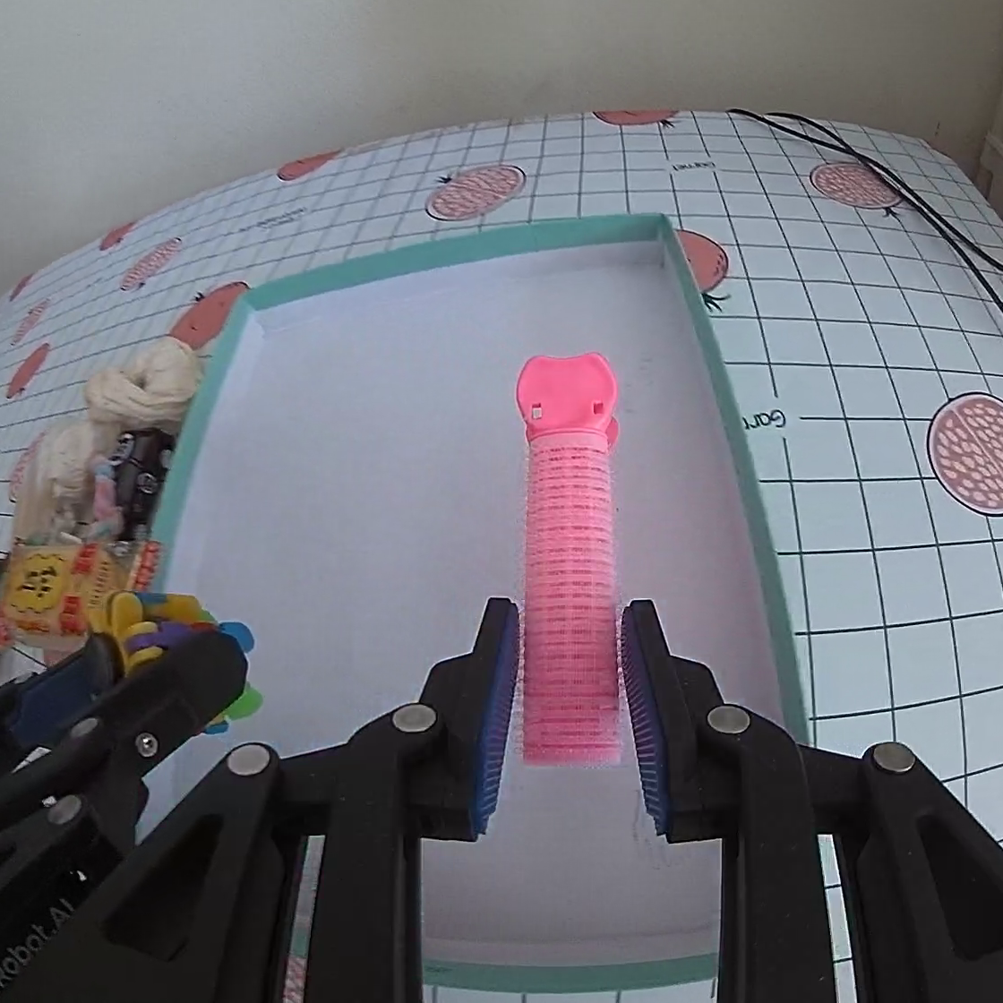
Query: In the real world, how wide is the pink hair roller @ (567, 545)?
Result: 2.1 centimetres
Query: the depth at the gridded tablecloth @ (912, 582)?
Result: 16.6 centimetres
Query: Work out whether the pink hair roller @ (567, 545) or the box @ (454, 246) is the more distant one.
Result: the box
